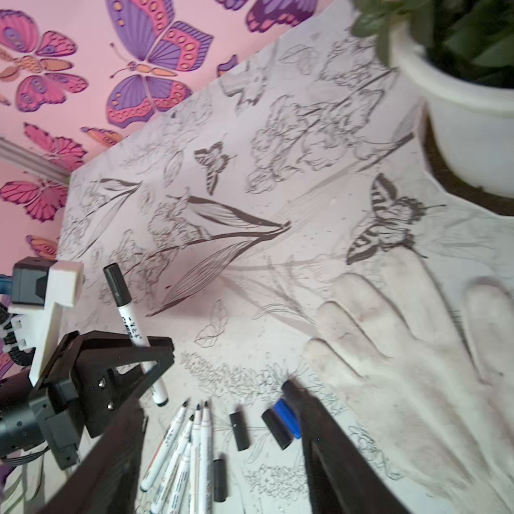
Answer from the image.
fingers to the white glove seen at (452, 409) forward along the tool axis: 3.2 inches
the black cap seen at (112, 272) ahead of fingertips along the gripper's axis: 5.9 inches
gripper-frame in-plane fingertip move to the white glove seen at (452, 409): right: 6.7 inches, down: 4.2 inches
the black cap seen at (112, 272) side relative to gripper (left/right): left
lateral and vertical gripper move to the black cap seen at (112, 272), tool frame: left: 3.7 inches, down: 1.4 inches
